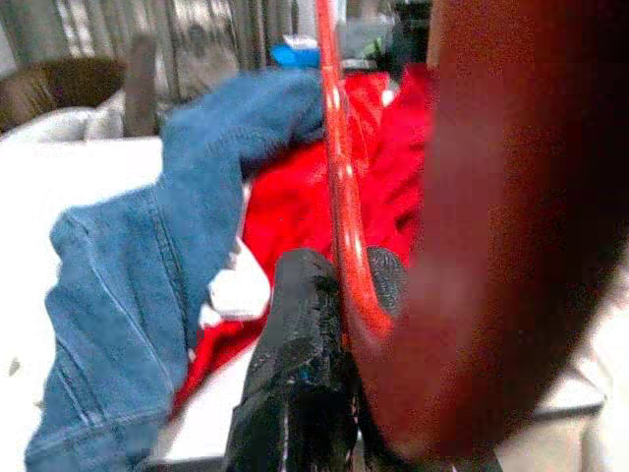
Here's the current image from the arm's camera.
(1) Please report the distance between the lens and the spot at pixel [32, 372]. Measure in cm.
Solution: about 28.6 centimeters
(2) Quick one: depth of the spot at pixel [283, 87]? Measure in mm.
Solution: about 395 millimeters
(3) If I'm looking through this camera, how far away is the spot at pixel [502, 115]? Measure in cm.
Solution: about 6.2 centimeters
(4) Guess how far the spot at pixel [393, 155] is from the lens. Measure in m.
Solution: about 0.391 meters
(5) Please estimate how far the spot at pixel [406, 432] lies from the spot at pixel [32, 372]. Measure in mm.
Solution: about 319 millimeters
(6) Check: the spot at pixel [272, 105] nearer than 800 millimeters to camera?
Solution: yes
